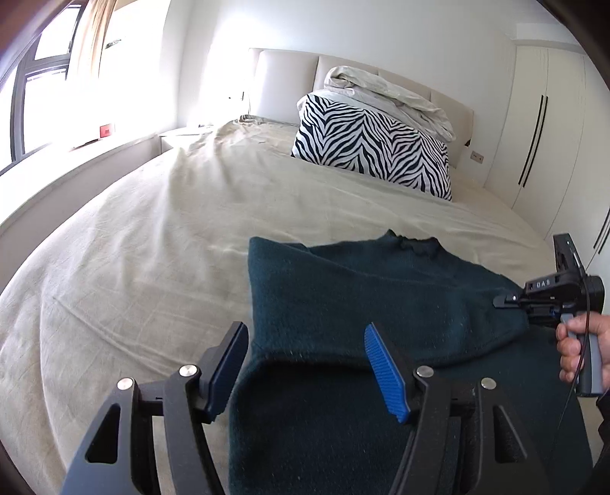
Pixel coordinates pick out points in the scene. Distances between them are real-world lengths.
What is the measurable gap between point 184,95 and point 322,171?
6.425 feet

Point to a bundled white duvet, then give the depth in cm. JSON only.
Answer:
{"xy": [389, 99], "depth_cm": 76.5}

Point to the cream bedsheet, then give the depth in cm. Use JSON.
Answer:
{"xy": [153, 247], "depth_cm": 24.4}

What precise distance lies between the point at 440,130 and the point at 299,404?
1.112 meters

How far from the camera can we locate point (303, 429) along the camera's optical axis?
5.16 inches

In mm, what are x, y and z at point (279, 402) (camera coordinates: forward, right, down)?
(144, -19, 101)

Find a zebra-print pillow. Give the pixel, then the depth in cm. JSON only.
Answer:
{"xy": [374, 148], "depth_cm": 69.8}

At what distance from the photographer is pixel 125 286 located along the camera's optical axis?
0.621 feet

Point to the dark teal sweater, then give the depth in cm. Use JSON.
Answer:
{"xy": [381, 304], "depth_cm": 23.9}

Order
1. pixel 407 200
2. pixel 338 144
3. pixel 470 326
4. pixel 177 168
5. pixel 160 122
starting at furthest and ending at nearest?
pixel 160 122, pixel 338 144, pixel 407 200, pixel 177 168, pixel 470 326

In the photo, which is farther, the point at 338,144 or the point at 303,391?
the point at 338,144

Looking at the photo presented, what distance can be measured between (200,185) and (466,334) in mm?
496

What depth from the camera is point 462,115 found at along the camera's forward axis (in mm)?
1416

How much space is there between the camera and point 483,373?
175 mm

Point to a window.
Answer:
[37, 75]

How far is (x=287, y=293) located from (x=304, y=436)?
0.133 meters

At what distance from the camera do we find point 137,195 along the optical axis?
34.5 cm

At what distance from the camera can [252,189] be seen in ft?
1.396

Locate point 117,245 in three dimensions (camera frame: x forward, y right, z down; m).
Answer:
(0.234, -0.251, -0.021)

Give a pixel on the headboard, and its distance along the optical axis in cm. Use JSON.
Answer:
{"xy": [288, 82], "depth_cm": 134.0}

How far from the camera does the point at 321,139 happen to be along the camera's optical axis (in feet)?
2.282

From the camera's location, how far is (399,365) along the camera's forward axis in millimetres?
76

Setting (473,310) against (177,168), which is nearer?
(473,310)
